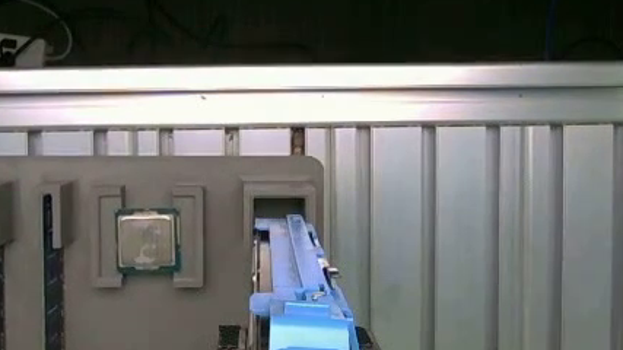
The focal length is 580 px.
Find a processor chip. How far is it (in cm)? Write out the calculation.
Location: (146, 231)
Opposite edges: (116, 241), (178, 239)
Size in pixels = sqrt((178 - 116)^2 + (241 - 239)^2) = 62 px
True size ≈ 3.5 cm
Depth = focal length * true size / size in pixels = 580 * 3.5 / 62 = 32.7 cm
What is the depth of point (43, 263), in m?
0.318
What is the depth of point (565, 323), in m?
0.359
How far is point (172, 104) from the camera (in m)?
0.350
